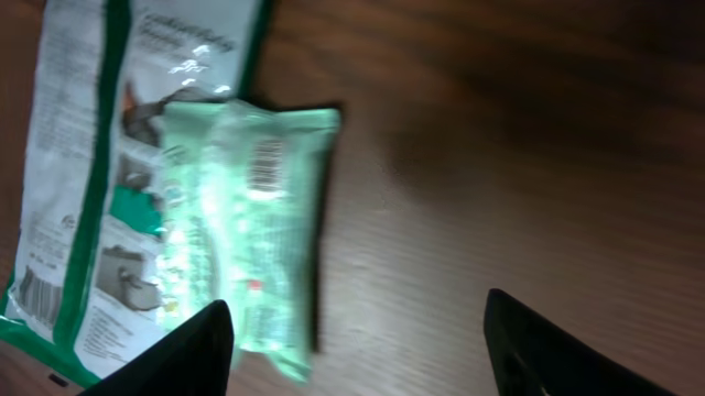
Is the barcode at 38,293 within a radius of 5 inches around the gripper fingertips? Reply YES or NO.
NO.

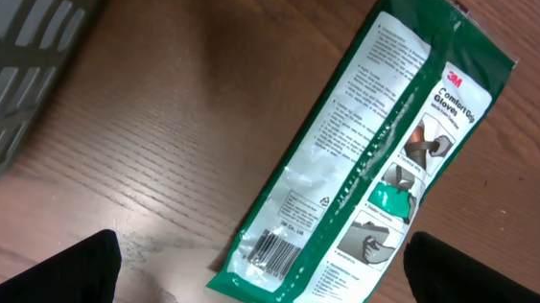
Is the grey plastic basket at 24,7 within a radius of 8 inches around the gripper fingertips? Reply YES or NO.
YES.

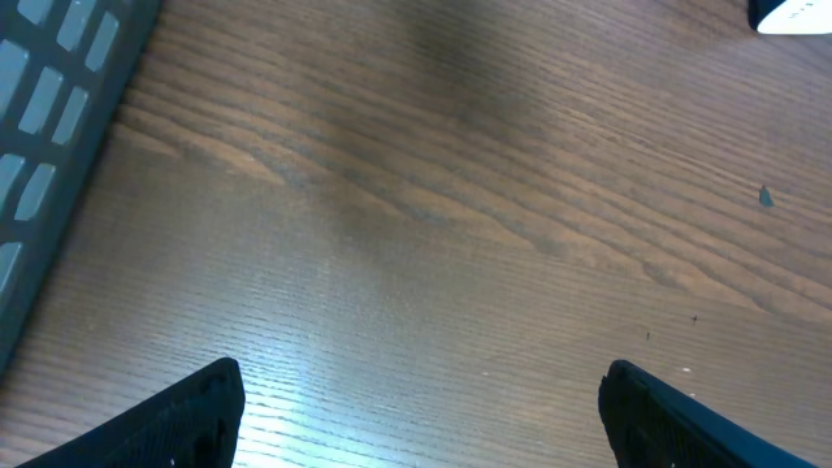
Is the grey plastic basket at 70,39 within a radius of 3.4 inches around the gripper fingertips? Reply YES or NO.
NO.

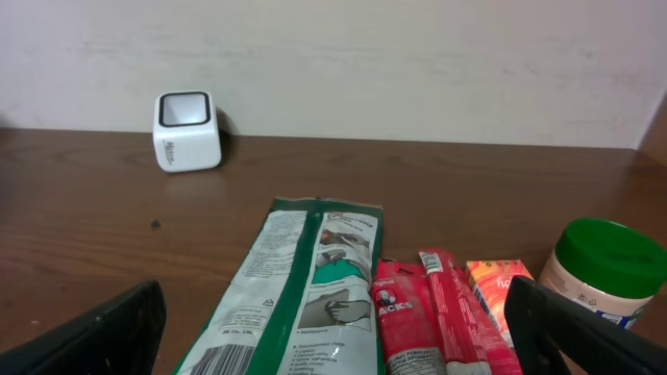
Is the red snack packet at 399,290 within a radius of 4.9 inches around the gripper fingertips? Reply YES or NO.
NO.

